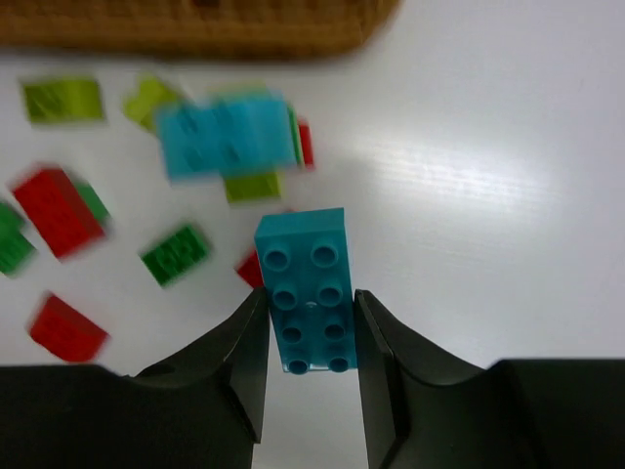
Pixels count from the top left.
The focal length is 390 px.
Is the dark green brick seen at (181, 251) more or less of a hazard to an arm working on the left side of the view than to one on the right?
Answer: more
If I want to set a napkin beside the cyan lego seen at (300, 244) on the side facing the dark green brick seen at (181, 251), which side of the cyan lego seen at (300, 244) is that in the image, left or right?
Answer: left
